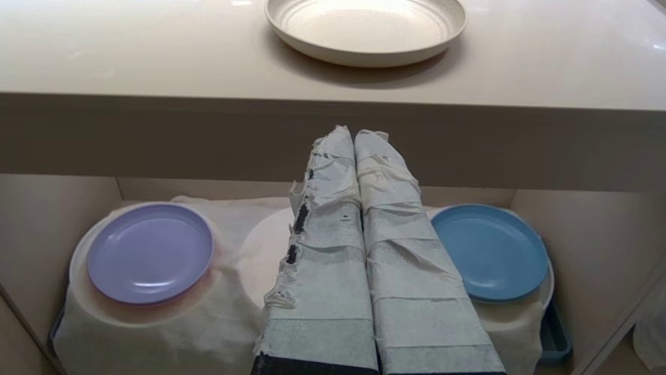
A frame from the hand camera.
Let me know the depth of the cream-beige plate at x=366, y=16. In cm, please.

53.0 cm

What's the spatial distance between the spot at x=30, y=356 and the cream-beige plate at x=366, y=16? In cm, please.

67.7 cm

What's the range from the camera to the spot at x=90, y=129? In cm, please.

42.3 cm

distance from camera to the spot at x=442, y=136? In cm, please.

43.3 cm

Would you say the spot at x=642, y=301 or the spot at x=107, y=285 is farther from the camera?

the spot at x=107, y=285

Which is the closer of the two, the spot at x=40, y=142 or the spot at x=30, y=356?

the spot at x=40, y=142

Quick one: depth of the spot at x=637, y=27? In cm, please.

53.8 cm

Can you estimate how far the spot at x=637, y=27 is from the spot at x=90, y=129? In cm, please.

57.5 cm

